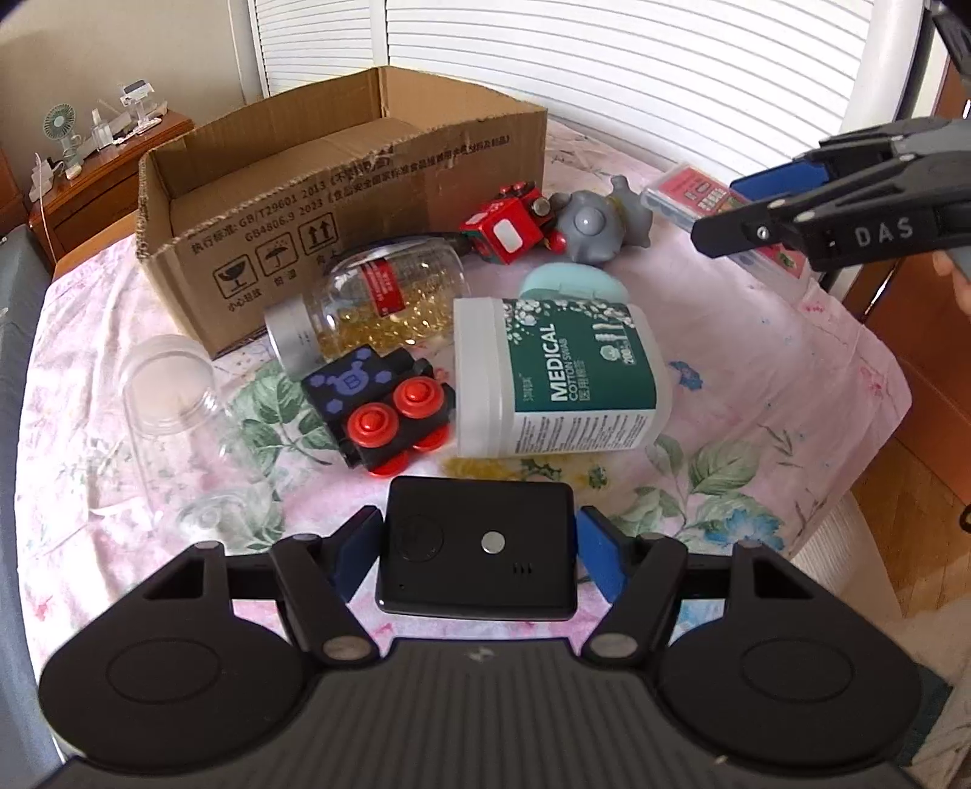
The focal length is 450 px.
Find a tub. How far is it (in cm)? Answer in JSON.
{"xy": [558, 377], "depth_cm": 16.0}
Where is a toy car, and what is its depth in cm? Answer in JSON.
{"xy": [379, 404], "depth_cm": 17.1}
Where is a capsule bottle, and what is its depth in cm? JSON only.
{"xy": [370, 304], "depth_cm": 18.8}
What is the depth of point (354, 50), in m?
0.71
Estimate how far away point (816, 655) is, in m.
0.05
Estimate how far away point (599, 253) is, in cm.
24.1
